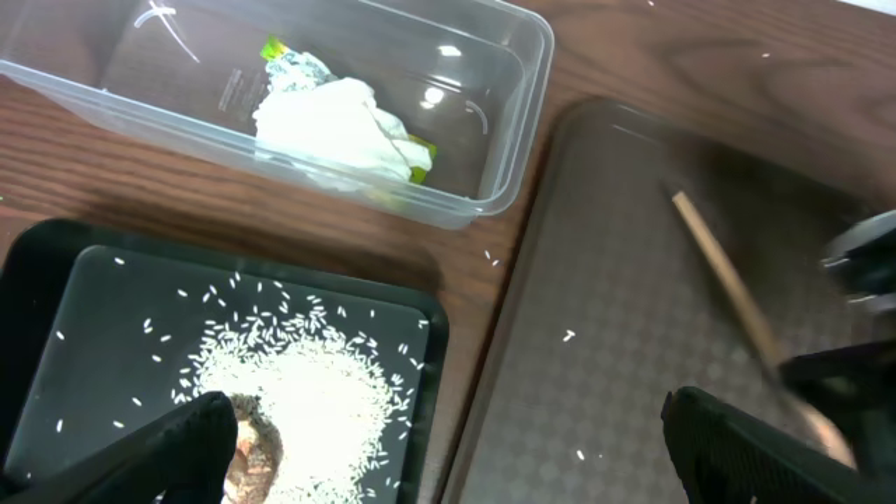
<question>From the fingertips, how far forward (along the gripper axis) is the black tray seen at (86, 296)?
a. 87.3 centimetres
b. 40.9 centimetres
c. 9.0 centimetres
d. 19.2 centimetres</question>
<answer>d.</answer>
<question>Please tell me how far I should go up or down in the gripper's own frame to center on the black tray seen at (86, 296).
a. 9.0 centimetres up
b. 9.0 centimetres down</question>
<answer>b.</answer>
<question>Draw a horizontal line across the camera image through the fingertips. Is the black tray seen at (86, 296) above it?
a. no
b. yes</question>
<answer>b.</answer>
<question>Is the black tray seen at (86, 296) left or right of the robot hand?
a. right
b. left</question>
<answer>b.</answer>
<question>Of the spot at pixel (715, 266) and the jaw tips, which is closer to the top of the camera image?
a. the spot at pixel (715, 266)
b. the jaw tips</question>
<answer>a.</answer>
